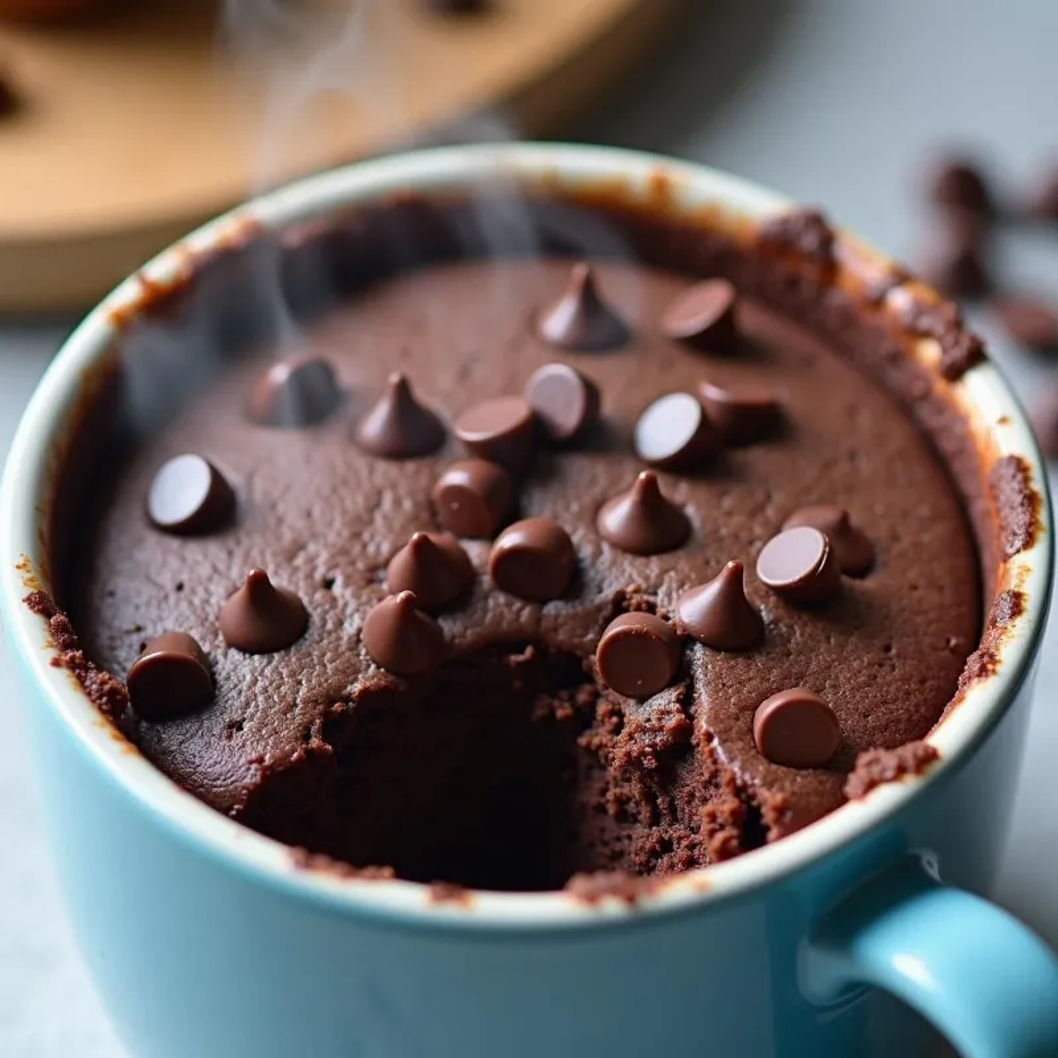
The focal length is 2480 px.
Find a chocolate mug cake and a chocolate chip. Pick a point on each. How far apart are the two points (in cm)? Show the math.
Chocolate mug cake: pixel (529, 538), depth: about 21.4 cm
Chocolate chip: pixel (169, 677), depth: about 20.6 cm
Offset across the image: about 3.2 cm
Depth offset = 21.4 - 20.6 = 0.8 cm
Total distance = sqrt(offset across the image^2 + depth offset^2) = sqrt(3.2^2 + 0.8^2) = 3.3 cm
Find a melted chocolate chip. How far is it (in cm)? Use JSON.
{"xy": [638, 655], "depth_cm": 21.0}
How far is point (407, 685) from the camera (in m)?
0.21
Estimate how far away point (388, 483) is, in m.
0.23
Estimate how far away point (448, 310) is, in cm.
24.3
